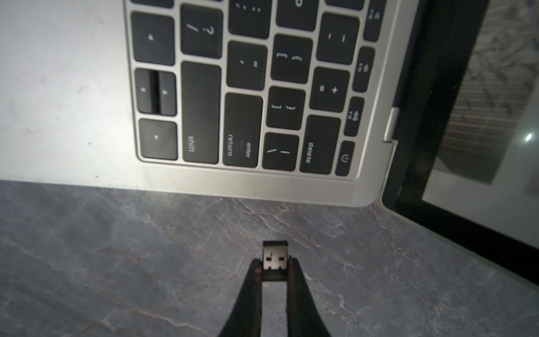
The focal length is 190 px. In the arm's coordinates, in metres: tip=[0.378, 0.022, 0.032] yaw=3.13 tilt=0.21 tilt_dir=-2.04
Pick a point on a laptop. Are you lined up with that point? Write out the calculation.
Laptop: at (58, 87)
Going straight down, the gripper lands at: (272, 271)
Error right in the picture: about -0.085 m
Error up in the picture: about 0.080 m
Picture right, in the arm's axes = (cos(yaw), sin(yaw)) = (cos(3.13), sin(3.13)) = (-1.000, 0.012)
Picture up, in the arm's axes = (-sin(yaw), cos(yaw)) = (-0.012, -1.000)
Move = error right * picture right + error up * picture up = -0.085 * (-1.000, 0.012) + 0.080 * (-0.012, -1.000) = (0.084, -0.081) m
Target = tip + move = (0.378, 0.022) + (0.084, -0.081) = (0.462, -0.059) m
Length of the move = sqrt(0.084^2 + (-0.081)^2) = 0.117 m
Lined up (within 0.02 m)? 0.117 >= 0.02, so no
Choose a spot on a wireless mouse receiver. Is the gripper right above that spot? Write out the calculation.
Wireless mouse receiver: at (275, 258)
Going straight down, the gripper lands at: (272, 271)
Error right in the picture: about 0.001 m
Error up in the picture: about 0.010 m
Picture right, in the arm's axes = (cos(yaw), sin(yaw)) = (cos(3.13), sin(3.13)) = (-1.000, 0.012)
Picture up, in the arm's axes = (-sin(yaw), cos(yaw)) = (-0.012, -1.000)
Move = error right * picture right + error up * picture up = 0.001 * (-1.000, 0.012) + 0.010 * (-0.012, -1.000) = (-0.001, -0.010) m
Target = tip + move = (0.378, 0.022) + (-0.001, -0.010) = (0.377, 0.012) m
Length of the move = sqrt((-0.001)^2 + (-0.010)^2) = 0.010 m
Lined up (within 0.02 m)? 0.010 < 0.02, so yes
